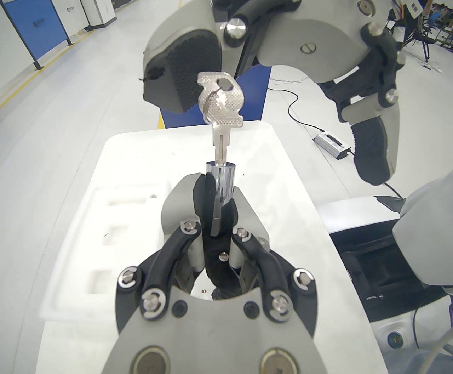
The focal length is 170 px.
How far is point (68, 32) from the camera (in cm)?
357.5
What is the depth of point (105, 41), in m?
3.50
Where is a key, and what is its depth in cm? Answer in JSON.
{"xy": [221, 100], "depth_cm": 9.0}
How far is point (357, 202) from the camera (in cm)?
73.7
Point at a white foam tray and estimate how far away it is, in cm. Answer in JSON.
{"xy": [115, 229], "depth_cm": 36.1}
